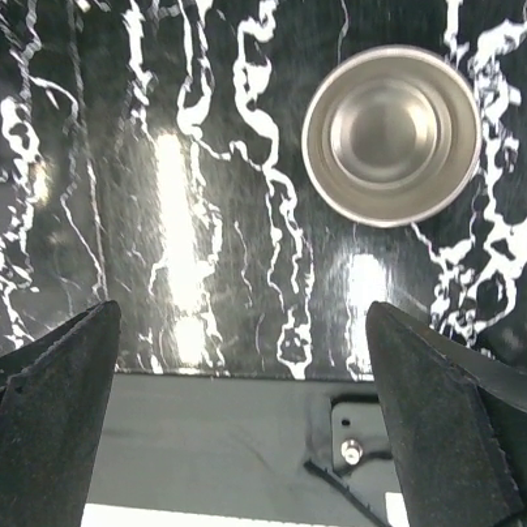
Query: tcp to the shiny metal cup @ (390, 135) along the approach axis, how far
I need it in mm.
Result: Roughly 165 millimeters.
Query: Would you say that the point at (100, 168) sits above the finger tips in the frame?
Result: Yes.
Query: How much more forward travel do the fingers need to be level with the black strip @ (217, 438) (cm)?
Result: 5.5 centimeters along the approach axis.
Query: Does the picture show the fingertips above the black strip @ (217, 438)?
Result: Yes.
